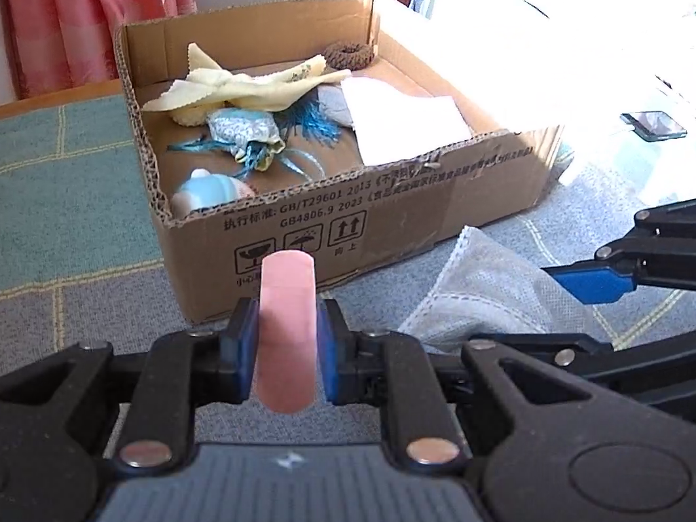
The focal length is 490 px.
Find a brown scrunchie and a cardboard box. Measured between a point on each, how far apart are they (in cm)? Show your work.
Brown scrunchie: pixel (344, 54), depth ≈ 42.5 cm
Cardboard box: pixel (358, 219), depth ≈ 23.7 cm
Offset across the image ≈ 13.8 cm
Depth offset = 42.5 - 23.7 = 18.8 cm
Straight-line distance = sqrt(offset across the image^2 + depth offset^2) = sqrt(13.8^2 + 18.8^2) = 23.3 cm
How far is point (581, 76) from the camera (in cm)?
76.5
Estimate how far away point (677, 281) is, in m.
0.15
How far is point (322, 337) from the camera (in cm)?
11.8
